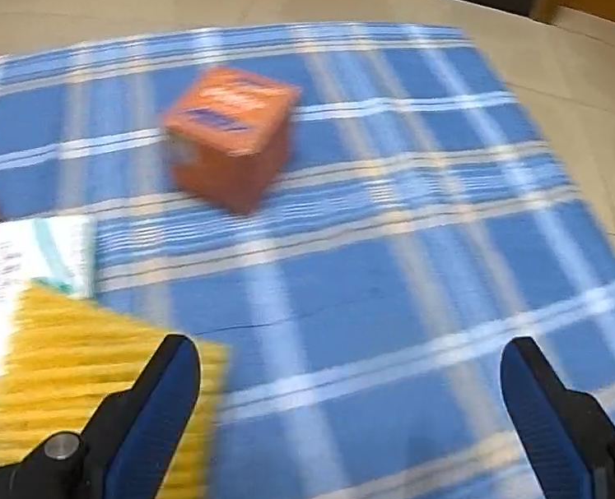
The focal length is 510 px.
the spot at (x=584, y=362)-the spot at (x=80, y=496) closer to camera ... The spot at (x=80, y=496).
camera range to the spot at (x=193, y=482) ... 0.151 meters.
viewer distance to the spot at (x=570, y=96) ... 1.283 meters.
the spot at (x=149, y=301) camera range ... 0.204 meters.
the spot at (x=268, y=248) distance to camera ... 0.224 meters.
